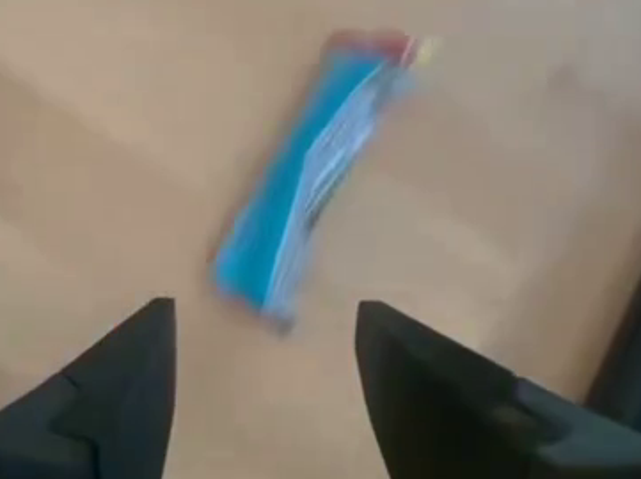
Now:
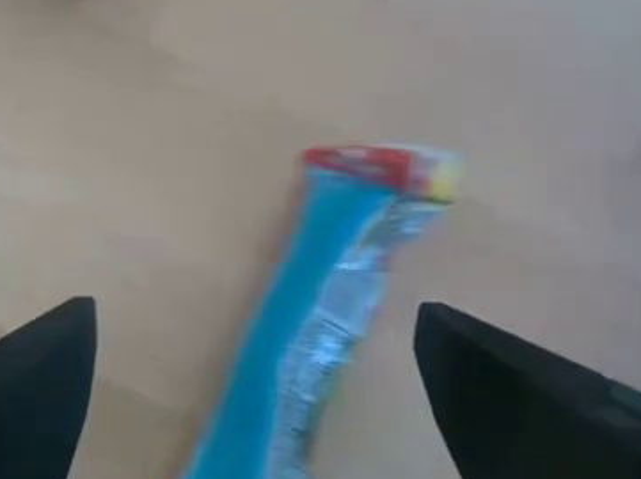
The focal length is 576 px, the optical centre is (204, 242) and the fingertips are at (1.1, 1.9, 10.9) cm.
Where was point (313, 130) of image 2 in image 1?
[334, 16]
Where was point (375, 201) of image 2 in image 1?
[378, 60]
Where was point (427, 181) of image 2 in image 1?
[415, 52]
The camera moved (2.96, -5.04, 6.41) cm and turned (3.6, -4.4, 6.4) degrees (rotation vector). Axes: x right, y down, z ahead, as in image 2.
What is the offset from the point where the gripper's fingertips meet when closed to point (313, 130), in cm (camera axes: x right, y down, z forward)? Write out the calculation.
Match in image 1: (334, 16)
Lens distortion: small
With the camera's turn undone = (334, 16) rotated by (-3.6, 4.4, -6.4) degrees = (354, 38)
Parallax in y = 38 − 130 = -92 px
Pixels from centre = 38 − 242 = -204 px
Depth = (focal length × move down − pixels from centre × move ahead) / parallax = (576 × (-5.04) − (-204) × 6.41) / (-92) = (-2903.04 − (-1307.64)) / (-92) = -1595.4 / (-92) = 17.3 cm
Right of the camera = (x − centre x) × depth / focal length = (313 − 204) × 17.3 / 576 = 3.3 cm
Down from the camera = (y − centre y) × depth / focal length = (130 − 242) × 17.3 / 576 = -3.4 cm
From the fingertips = (right, down, depth) − fingertips = (3.3, -3.4, 17.3) − (1.1, 1.9, 10.9) = (2.2, -5.3, 6.4) cm
If I closed now, would that point be between the fingertips? no
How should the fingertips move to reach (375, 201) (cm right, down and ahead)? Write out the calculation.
Match in image 1: (378, 60)
Lens distortion: small
With the camera's turn undone = (378, 60) rotated by (-3.6, 4.4, -6.4) degrees = (404, 74)
Parallax in y = 74 − 201 = -127 px
Pixels from centre = 74 − 242 = -168 px
Depth = (focal length × move down − pixels from centre × move ahead) / parallax = (576 × (-5.04) − (-168) × 6.41) / (-127) = (-2903.04 − (-1076.88)) / (-127) = -1826.16 / (-127) = 14.4 cm
Right of the camera = (x − centre x) × depth / focal length = (375 − 204) × 14.4 / 576 = 4.3 cm
Down from the camera = (y − centre y) × depth / focal length = (201 − 242) × 14.4 / 576 = -1.0 cm
From the fingertips = (right, down, depth) − fingertips = (4.3, -1.0, 14.4) − (1.1, 1.9, 10.9) = (3.2, -2.9, 3.5) cm
If I closed now, would that point be between the fingertips? no
